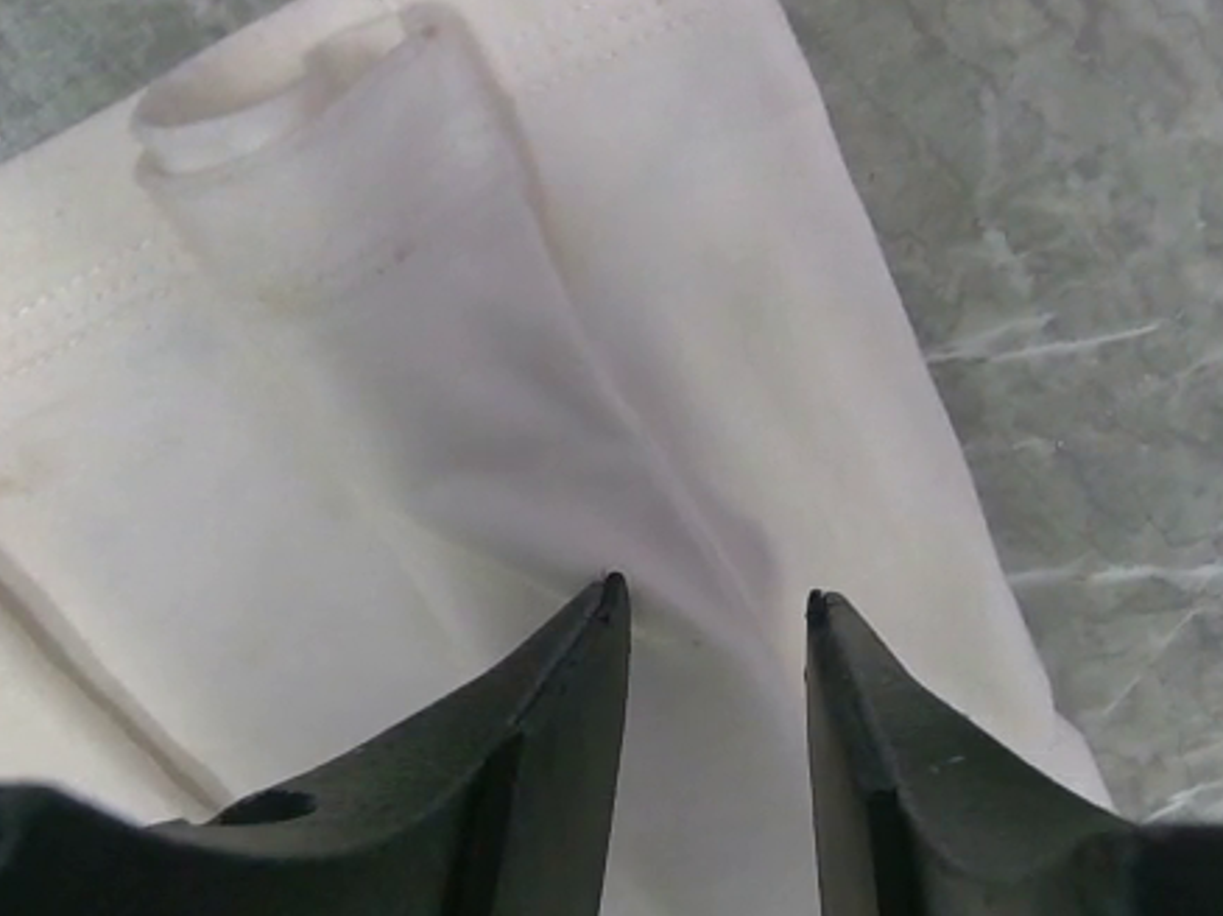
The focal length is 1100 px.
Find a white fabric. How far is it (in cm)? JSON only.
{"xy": [498, 300], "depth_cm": 15.0}
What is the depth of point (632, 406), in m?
0.161
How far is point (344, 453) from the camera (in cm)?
15.3
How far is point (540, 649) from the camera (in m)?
0.117
